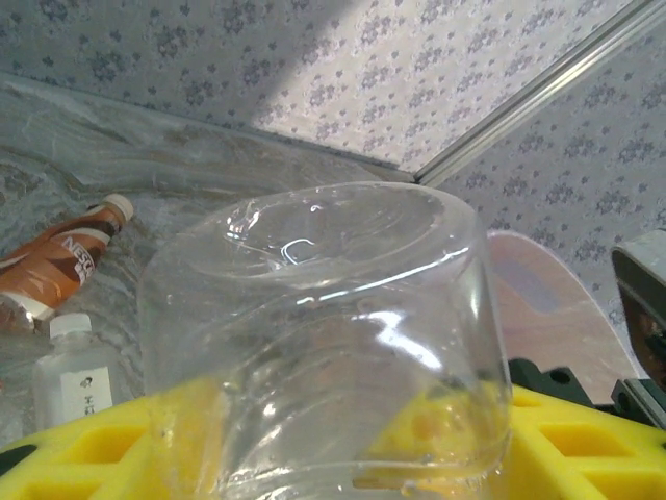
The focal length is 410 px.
the white-capped bottle at (x=73, y=380) range from camera: 32 cm
viewer distance to point (x=45, y=105): 46 cm
closest to lens, the brown-labelled bottle at (x=62, y=260) or point (x=23, y=109): The brown-labelled bottle at (x=62, y=260)
greater camera distance (point (x=498, y=131), point (x=258, y=139)): Point (x=498, y=131)
depth of point (x=68, y=184): 44 cm
line length point (x=258, y=139) to point (x=45, y=105): 28 cm
estimated depth of point (x=200, y=129): 59 cm
